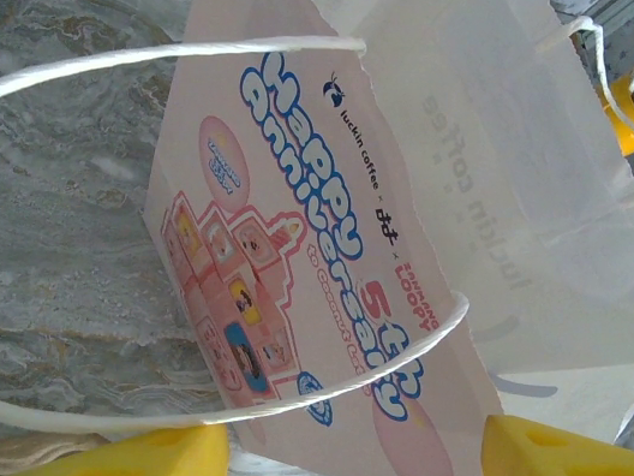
1. What's the lateral misalignment of the bag at (298,254) relative to the jaws? Answer in a sentence.
The lateral offset of the bag at (298,254) from the gripper fingertips is 2.3 cm to the left.
2. In the approach direction, what's the distance between the fingertips and the bag at (298,254)? Answer in a sentence.
Only counting the approach direction, the bag at (298,254) is forward of the fingertip plane by 10.5 cm.
